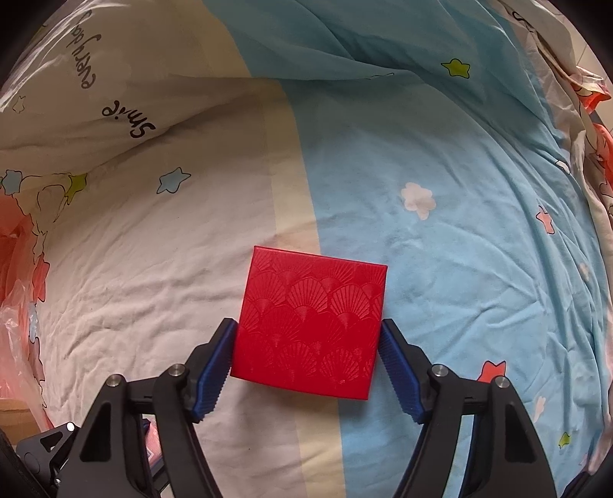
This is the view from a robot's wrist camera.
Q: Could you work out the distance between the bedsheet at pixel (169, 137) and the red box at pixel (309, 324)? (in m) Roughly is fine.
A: Around 0.23m.
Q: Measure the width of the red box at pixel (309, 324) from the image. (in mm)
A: 65mm or so.
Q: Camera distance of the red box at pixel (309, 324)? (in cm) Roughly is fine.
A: It's roughly 10cm from the lens.
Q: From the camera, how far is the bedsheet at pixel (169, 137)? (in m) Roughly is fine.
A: About 0.19m.
